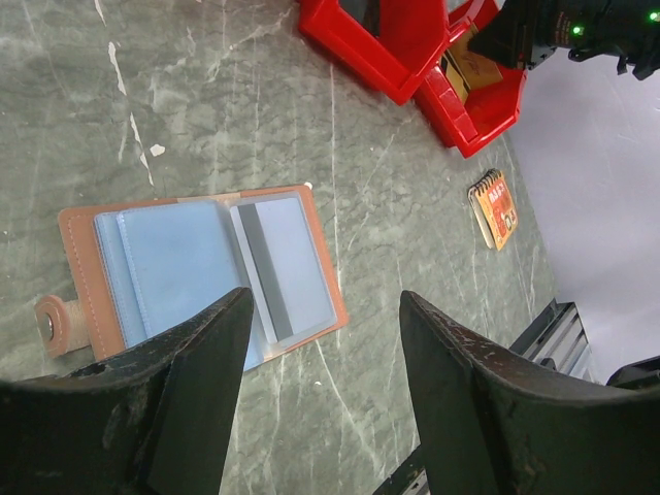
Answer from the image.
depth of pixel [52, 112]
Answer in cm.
19.3 centimetres.
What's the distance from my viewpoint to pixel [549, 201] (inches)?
26.3 inches.
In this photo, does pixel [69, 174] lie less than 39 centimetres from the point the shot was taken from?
Yes.
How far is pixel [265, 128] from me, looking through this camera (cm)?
28.6 centimetres.
